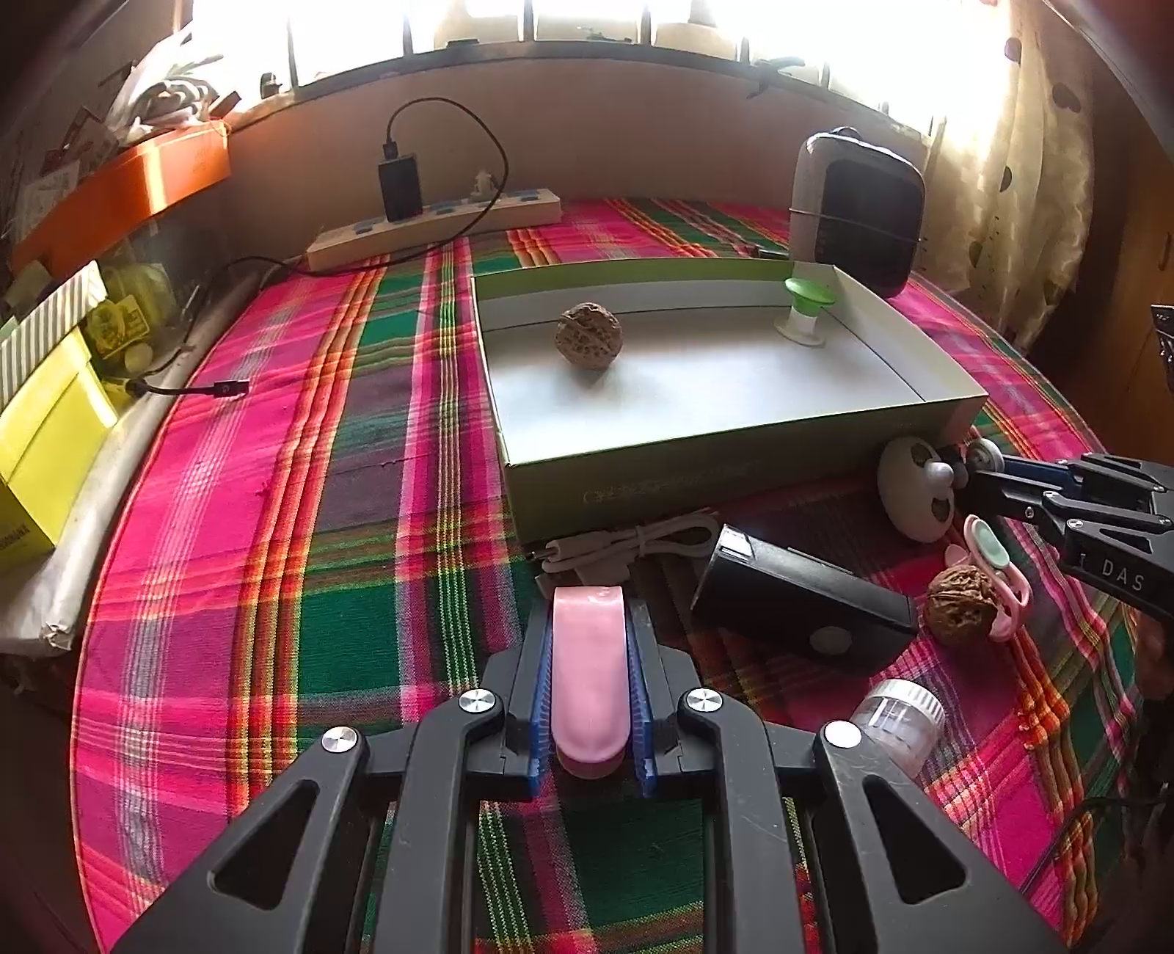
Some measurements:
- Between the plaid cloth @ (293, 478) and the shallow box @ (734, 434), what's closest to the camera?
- Should be the shallow box.
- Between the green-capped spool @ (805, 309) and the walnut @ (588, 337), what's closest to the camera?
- Should be the walnut.
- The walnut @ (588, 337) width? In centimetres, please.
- That'd be about 3.1 cm.
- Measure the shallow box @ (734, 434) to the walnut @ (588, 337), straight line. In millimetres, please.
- It's about 93 mm.
